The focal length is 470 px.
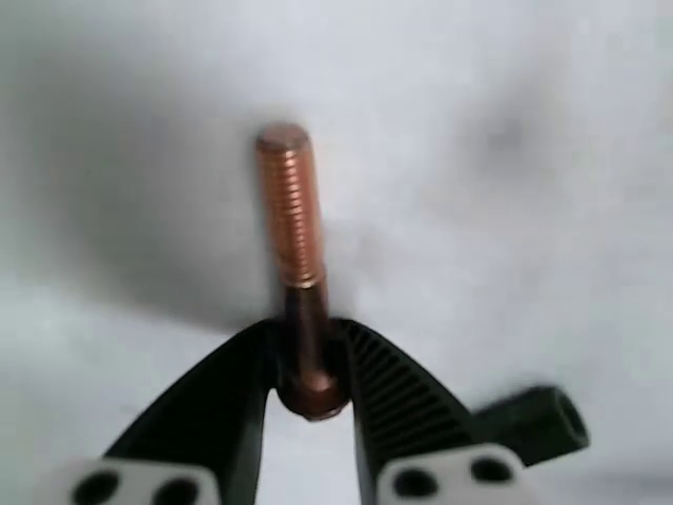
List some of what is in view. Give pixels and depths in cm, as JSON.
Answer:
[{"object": "copper threaded bolt", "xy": [286, 210], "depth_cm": 9.8}]

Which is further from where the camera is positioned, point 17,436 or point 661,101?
point 17,436

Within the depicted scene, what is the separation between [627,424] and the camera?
16.1cm

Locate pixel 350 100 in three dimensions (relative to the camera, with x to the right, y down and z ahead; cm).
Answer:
(0.2, -2.7, 8.5)

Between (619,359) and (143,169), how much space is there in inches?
5.29

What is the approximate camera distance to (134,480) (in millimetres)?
72

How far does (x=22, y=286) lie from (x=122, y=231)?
3.3 cm

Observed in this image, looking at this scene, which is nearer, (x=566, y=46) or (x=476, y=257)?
(x=566, y=46)

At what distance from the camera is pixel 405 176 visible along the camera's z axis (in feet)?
0.32

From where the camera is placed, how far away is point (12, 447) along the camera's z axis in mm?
165

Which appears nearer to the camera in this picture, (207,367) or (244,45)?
(244,45)

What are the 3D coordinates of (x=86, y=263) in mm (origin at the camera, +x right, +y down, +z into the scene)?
(-58, 3, 109)

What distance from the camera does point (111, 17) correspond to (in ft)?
0.24

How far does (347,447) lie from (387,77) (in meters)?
0.14

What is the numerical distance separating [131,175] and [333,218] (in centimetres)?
4.2

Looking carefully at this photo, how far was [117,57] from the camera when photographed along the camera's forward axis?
7.9 centimetres

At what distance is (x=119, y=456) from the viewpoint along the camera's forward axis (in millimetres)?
81

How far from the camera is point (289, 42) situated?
0.257 feet
